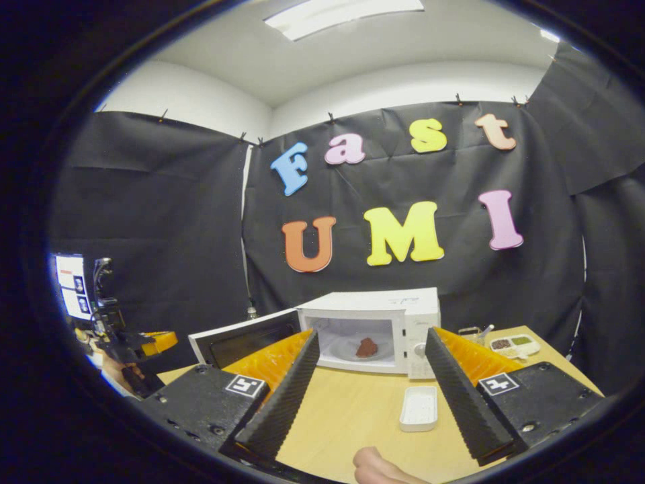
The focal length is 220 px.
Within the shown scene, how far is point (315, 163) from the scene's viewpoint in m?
1.14

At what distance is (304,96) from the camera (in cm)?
153.0

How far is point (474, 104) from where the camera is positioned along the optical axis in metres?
0.75

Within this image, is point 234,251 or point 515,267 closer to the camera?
point 515,267

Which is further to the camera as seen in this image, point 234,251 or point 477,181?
point 234,251

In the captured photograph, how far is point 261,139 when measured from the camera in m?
1.32

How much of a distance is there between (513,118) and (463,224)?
2.674ft

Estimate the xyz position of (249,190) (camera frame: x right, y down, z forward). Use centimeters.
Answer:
(-46.1, -35.3, 125.1)

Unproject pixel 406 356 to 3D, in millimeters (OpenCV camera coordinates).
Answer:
(213, 357, 477)

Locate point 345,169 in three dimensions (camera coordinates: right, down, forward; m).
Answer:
(0.107, -0.435, 1.086)

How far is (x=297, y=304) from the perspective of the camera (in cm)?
107.5

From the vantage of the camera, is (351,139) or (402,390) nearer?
(402,390)

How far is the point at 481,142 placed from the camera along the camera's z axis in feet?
2.45

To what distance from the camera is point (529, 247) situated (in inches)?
23.93

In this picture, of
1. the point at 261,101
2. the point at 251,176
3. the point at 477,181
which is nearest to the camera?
the point at 477,181

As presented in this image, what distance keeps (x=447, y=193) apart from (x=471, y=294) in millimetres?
533

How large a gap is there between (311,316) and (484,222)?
834mm

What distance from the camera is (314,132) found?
3.800 ft

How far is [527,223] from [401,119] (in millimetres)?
912

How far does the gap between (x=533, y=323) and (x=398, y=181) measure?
1.03 meters

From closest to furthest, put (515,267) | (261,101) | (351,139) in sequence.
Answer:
1. (515,267)
2. (351,139)
3. (261,101)

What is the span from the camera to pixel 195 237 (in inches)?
46.55

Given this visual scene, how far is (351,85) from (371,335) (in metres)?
1.92
